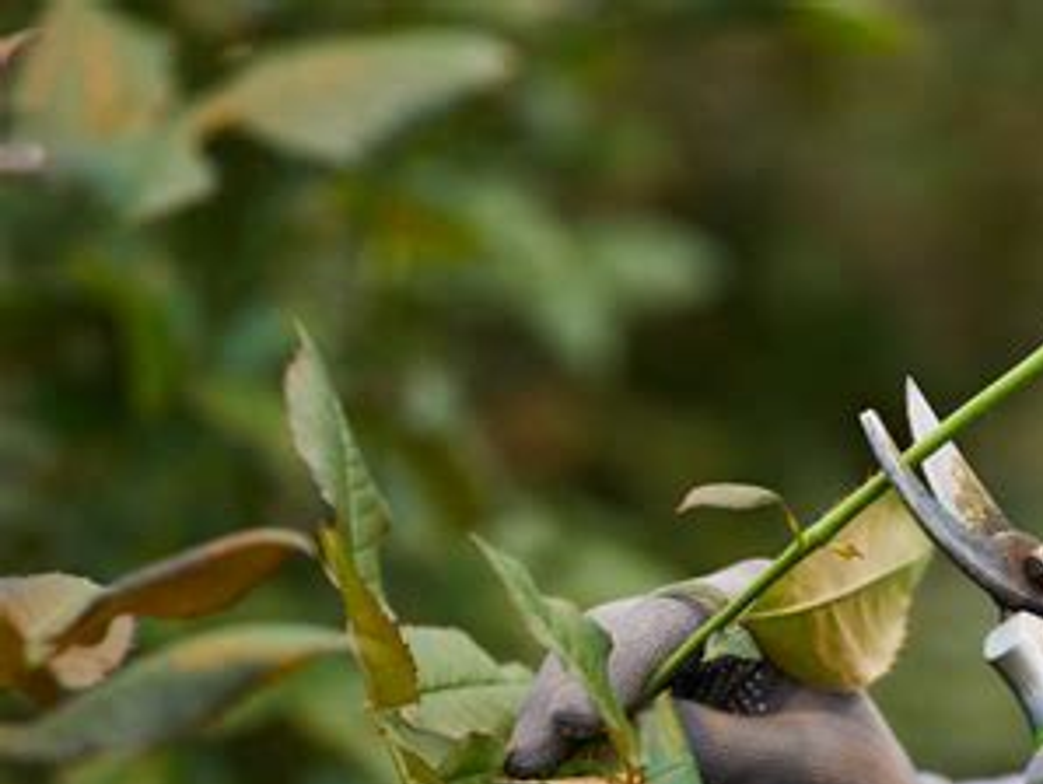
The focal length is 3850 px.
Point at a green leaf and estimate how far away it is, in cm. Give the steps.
Location: (351, 89)
Edge pixels: (197, 120), (509, 57)
Size in the image = sqrt((509 - 197)^2 + (120 - 57)^2) = 318 px
Real size ≈ 11.1 cm
Depth = focal length * real size / size in the image = 3850 * 11.1 / 318 = 134.4 cm
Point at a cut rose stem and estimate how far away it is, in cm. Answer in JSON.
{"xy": [659, 680], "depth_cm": 104.6}
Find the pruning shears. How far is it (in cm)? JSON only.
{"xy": [1037, 670], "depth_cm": 104.5}
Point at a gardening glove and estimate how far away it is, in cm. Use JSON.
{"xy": [768, 764], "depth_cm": 109.3}
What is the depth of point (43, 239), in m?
1.373
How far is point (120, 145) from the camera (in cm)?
131.0
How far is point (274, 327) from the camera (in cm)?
150.2
